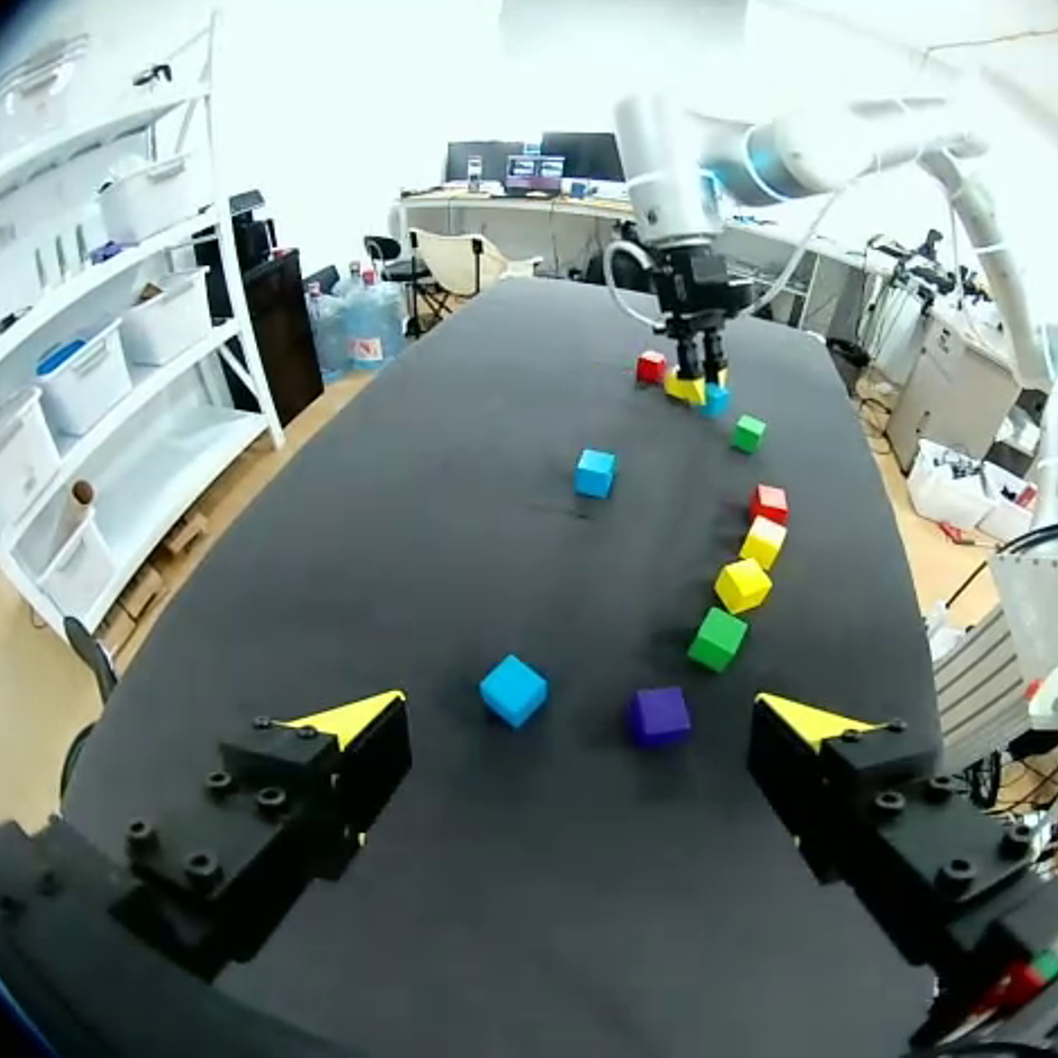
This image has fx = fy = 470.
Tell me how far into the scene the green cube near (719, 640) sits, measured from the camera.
About 31.5 centimetres.
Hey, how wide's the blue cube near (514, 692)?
About 3.5 centimetres.
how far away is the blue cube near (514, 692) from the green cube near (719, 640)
About 14.4 centimetres.
